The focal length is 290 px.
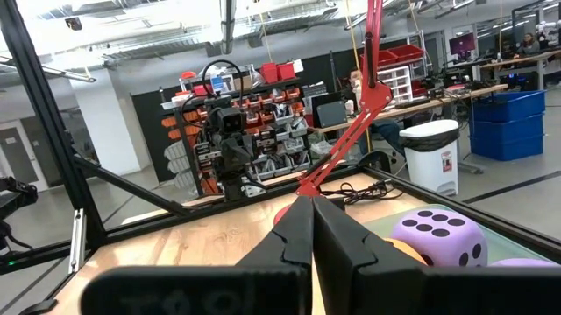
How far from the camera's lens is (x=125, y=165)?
15.910 ft

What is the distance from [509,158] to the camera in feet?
8.746

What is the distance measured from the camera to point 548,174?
7.304ft

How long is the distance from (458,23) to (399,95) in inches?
138.06

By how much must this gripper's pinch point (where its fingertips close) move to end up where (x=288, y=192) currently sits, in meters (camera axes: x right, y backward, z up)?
(0.000, -0.663, -0.073)

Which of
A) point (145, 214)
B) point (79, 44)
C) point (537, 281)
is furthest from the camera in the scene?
point (79, 44)

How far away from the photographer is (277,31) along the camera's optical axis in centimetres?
473.0

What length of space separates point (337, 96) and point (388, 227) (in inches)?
76.95

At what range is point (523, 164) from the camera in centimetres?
252.4

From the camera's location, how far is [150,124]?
3.736m

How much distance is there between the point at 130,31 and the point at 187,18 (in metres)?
0.785

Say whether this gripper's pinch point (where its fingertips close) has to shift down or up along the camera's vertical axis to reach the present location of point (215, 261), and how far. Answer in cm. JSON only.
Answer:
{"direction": "down", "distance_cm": 16.7}

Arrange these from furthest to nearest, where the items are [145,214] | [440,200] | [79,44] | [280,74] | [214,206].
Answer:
[79,44]
[280,74]
[145,214]
[214,206]
[440,200]

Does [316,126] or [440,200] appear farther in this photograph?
[316,126]

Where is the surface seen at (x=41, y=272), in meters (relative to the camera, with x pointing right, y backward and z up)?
(-0.584, -0.677, -0.272)

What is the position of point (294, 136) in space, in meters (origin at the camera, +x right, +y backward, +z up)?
(0.071, -2.209, 0.172)

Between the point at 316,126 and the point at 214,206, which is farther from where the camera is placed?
the point at 316,126

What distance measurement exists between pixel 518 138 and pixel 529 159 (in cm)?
20.9

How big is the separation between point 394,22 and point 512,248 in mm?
5155

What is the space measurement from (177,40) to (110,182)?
4351 millimetres

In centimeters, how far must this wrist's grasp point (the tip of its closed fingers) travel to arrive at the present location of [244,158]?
45.9

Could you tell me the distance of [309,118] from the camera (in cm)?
229.0

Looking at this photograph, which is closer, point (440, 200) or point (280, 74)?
point (440, 200)

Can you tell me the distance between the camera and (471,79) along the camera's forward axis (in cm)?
273.7

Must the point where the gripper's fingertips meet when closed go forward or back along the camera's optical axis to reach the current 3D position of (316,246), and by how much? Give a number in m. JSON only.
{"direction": "back", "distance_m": 0.019}

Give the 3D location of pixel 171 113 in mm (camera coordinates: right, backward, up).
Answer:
(-1014, -2540, 411)

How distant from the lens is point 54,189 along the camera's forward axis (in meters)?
4.887
